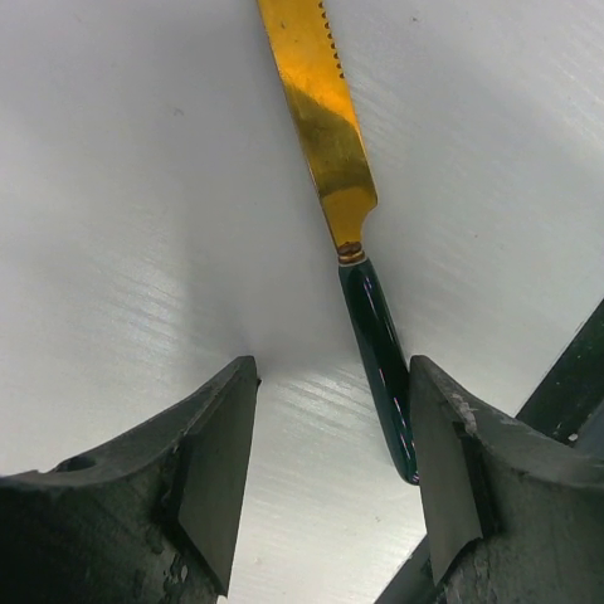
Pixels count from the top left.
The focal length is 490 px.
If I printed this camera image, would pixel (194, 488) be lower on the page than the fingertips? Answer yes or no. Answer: Yes.
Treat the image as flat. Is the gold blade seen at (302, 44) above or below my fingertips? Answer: The gold blade seen at (302, 44) appears above the fingertips in the image.
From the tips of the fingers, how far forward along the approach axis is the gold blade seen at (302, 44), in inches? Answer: 1.6 in in the pointing direction.
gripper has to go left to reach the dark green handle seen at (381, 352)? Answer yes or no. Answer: no
